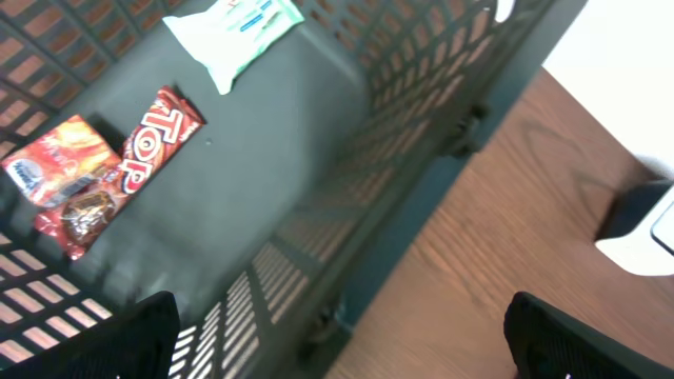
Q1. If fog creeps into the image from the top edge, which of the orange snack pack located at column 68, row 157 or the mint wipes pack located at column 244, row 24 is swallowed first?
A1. the mint wipes pack

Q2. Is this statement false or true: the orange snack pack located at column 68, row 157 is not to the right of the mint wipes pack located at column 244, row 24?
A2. true

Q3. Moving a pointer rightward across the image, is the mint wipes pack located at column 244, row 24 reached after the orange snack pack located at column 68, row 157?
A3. yes

